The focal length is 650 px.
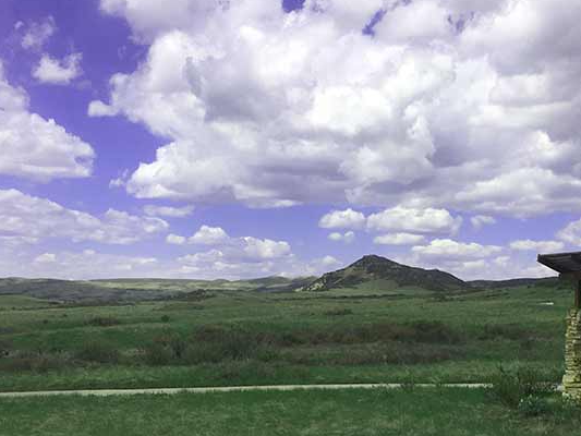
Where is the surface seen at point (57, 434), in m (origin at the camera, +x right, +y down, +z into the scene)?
(-6.34, 5.97, 18.30)

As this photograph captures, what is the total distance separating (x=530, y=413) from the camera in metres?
15.1

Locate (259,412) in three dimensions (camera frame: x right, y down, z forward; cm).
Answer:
(-91, 590, 1953)

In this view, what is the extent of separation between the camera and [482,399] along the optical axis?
59.9ft

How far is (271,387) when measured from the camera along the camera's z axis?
24.5 m

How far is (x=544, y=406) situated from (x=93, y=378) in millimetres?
19906

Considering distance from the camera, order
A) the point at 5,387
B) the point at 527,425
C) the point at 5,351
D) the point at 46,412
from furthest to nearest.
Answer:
1. the point at 5,351
2. the point at 5,387
3. the point at 46,412
4. the point at 527,425

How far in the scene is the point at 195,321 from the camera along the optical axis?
214 feet

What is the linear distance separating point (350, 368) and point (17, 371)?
53.2 feet

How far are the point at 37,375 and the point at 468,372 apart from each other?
19113mm

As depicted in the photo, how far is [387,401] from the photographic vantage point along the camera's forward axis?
19.6 meters

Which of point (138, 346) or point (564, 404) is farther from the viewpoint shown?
point (138, 346)

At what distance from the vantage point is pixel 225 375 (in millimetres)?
28293

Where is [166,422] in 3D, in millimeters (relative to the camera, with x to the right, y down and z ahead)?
(-3570, 5959, 19037)

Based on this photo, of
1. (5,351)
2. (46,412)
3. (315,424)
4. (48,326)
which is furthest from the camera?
(48,326)

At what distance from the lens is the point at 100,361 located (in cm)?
3693

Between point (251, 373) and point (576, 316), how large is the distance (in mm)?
15808

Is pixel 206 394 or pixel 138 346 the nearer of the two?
pixel 206 394

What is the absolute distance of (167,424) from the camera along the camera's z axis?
18745mm

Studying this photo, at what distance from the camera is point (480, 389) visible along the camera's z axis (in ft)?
64.7

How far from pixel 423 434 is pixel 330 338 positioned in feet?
96.5

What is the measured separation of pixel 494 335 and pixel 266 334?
15.6m

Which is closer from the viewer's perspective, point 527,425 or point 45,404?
point 527,425
